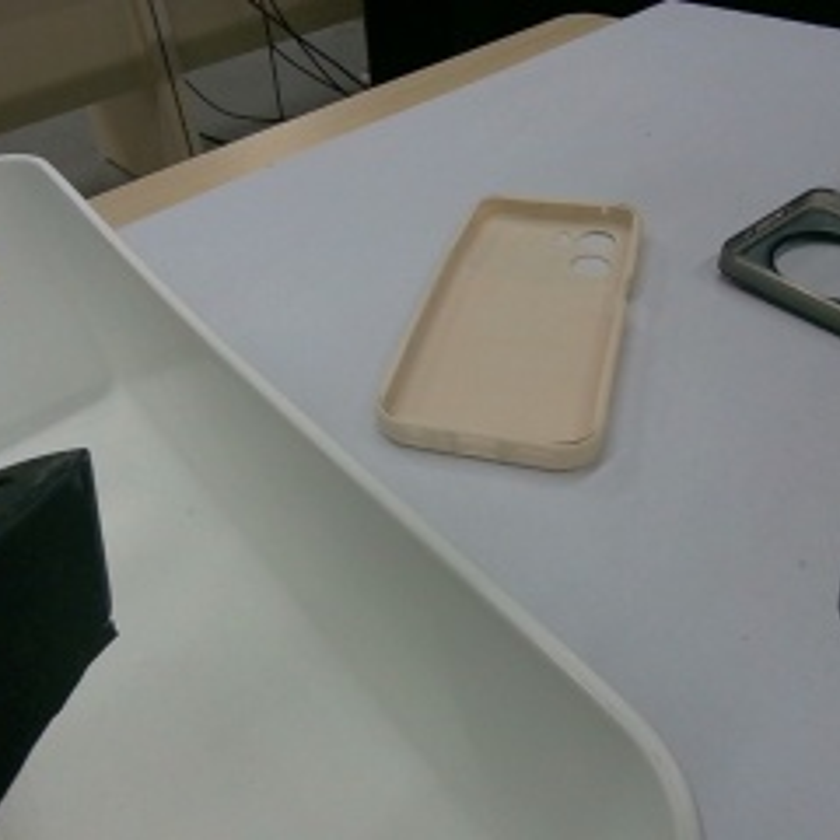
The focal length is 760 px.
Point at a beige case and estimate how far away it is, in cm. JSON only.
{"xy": [498, 386], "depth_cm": 29.0}
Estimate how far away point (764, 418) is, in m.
0.269
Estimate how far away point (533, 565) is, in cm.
23.0
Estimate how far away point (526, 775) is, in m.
0.138
